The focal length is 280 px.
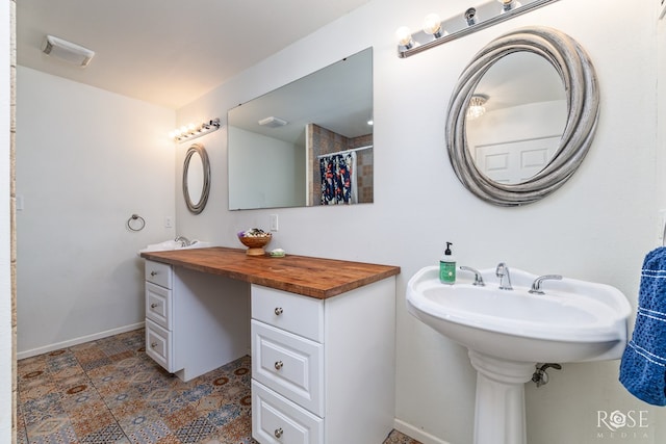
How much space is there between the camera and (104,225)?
2613mm

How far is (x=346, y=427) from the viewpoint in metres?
1.14

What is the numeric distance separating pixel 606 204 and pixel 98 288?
359 centimetres

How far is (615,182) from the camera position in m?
0.97

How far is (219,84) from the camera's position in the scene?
2.52 m

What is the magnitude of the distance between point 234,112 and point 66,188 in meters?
1.60

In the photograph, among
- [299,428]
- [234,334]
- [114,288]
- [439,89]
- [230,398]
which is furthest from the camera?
[114,288]

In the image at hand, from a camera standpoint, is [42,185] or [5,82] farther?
[42,185]

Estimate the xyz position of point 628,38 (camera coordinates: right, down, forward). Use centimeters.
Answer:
(100, -62, 95)

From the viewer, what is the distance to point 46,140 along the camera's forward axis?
2.29m

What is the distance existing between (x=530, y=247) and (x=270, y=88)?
6.35 feet

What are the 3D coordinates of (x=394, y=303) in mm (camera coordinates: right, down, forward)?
(326, 427, 1463)

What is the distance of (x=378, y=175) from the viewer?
1516mm

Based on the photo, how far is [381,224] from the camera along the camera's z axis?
1.51 m

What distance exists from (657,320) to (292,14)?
2018 millimetres

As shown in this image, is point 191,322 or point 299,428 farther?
point 191,322

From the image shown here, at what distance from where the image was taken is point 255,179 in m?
2.24

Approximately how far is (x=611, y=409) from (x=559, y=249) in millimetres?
578

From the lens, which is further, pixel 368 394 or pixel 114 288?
pixel 114 288

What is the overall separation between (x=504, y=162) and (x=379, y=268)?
0.73 meters

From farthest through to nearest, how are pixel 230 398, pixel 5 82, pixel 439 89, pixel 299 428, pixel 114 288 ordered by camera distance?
pixel 114 288
pixel 230 398
pixel 439 89
pixel 299 428
pixel 5 82

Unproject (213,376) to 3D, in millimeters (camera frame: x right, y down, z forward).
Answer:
(-835, 1087, 1949)

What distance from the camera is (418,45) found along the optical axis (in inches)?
53.2
